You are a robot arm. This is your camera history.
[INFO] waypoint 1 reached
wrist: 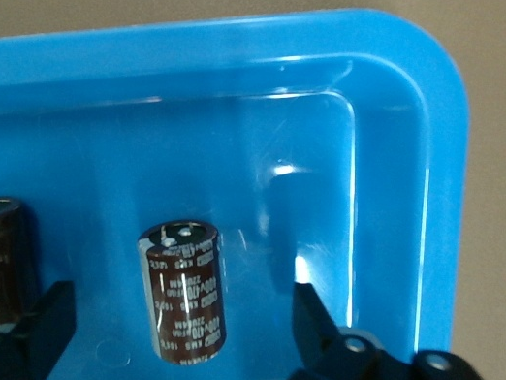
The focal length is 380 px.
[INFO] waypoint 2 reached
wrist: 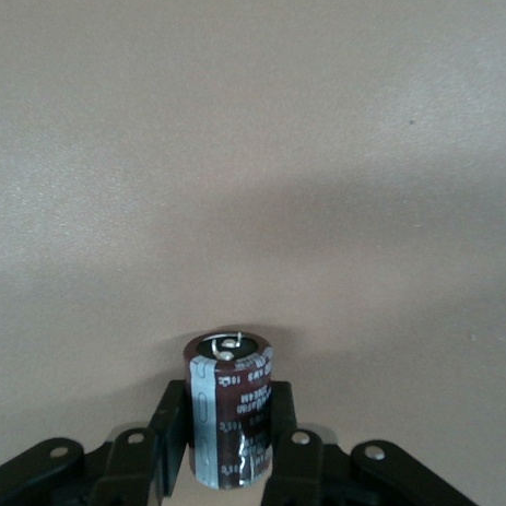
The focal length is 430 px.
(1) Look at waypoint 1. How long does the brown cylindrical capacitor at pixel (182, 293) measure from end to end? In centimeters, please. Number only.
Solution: 5.3
